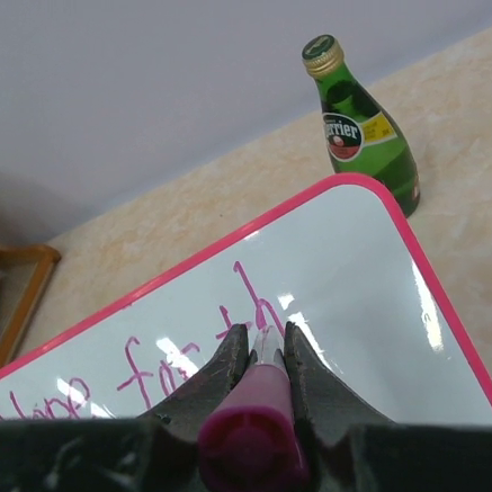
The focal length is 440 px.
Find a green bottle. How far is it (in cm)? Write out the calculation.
Location: (367, 143)
Edge pixels: (328, 150), (384, 110)
Size in pixels = sqrt((384 - 328)^2 + (150 - 110)^2) = 69 px
Physical size: about 5.4 cm
Distance = focal length * physical size / size in pixels = 440 * 5.4 / 69 = 34.4 cm
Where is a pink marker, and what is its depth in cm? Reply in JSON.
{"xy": [250, 450], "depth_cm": 6.6}
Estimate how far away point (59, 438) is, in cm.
3.6
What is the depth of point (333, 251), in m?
0.224
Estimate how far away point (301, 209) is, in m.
0.228
